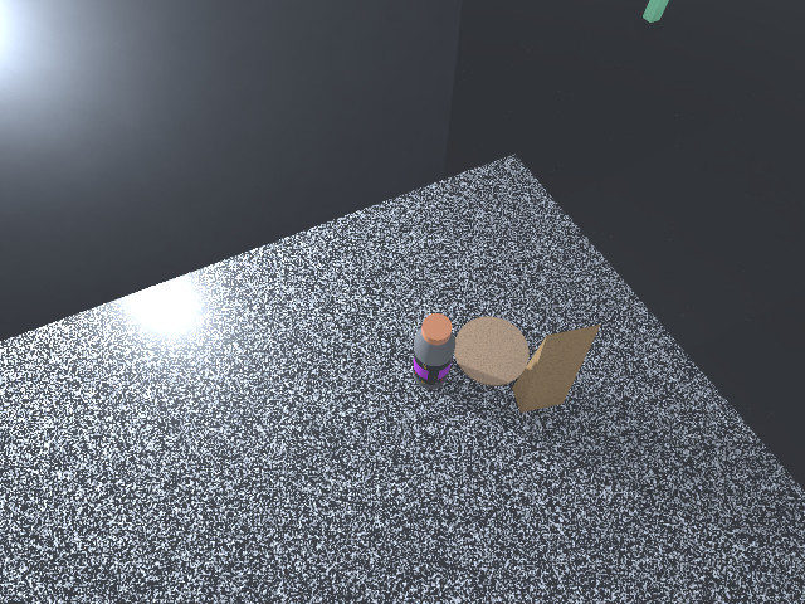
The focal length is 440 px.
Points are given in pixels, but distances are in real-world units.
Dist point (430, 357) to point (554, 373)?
13.3 centimetres.

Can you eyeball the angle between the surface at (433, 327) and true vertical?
90°.

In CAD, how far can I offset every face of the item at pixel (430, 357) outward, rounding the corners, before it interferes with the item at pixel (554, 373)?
8.0 centimetres.

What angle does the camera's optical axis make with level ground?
61°.

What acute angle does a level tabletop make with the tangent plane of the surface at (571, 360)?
78°.

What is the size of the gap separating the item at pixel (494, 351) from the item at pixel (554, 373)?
0.7 centimetres.

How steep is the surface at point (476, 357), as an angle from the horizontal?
0°.

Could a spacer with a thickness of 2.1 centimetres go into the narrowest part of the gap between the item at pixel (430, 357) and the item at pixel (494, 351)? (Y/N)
N.

